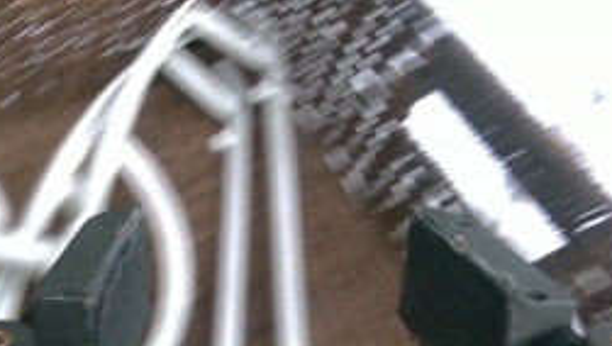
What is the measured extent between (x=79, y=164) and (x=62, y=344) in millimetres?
165

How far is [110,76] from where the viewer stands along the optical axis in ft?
1.010

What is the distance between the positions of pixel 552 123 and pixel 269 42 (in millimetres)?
164

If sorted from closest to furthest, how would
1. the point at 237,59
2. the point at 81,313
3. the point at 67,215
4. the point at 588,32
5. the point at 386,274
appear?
the point at 81,313
the point at 67,215
the point at 386,274
the point at 237,59
the point at 588,32

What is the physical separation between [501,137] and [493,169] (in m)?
0.014

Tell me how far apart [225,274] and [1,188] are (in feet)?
0.403

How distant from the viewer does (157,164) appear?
279 millimetres

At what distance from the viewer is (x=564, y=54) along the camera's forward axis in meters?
0.442

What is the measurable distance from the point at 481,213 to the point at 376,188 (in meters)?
0.064

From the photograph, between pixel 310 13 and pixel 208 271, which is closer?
pixel 208 271

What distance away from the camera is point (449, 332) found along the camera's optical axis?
8.9 centimetres

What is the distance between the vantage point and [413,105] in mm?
247

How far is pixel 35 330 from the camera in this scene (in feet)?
0.218

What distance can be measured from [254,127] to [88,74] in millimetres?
104

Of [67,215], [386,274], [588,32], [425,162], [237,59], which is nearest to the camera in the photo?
[67,215]

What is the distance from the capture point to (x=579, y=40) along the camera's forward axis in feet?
1.507

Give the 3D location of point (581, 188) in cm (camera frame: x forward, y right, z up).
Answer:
(19.5, 9.3, -0.6)

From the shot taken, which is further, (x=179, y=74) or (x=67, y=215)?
(x=179, y=74)

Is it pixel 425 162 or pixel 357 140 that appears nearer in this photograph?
pixel 425 162

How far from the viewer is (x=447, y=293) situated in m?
0.090

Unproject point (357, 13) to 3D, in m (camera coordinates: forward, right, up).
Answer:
(0.257, 0.022, 0.074)

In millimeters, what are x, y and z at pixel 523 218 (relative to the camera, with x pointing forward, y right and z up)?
(219, 83, -18)

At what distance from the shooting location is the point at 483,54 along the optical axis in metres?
0.214
